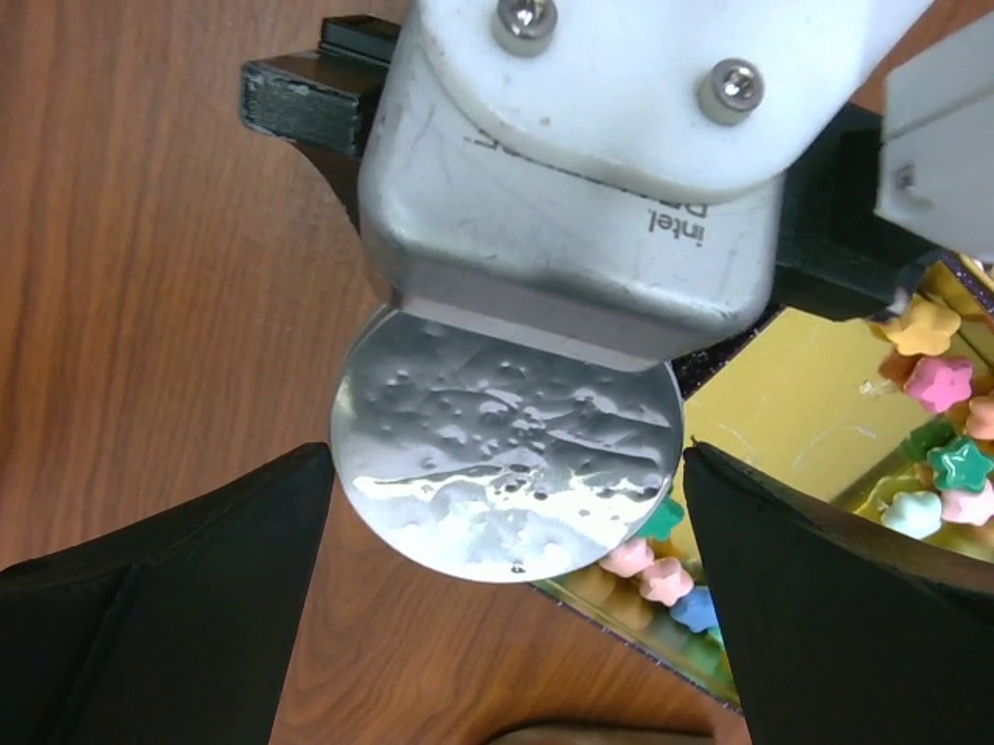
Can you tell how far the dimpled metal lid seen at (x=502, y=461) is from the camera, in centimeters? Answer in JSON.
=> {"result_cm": 14.7}
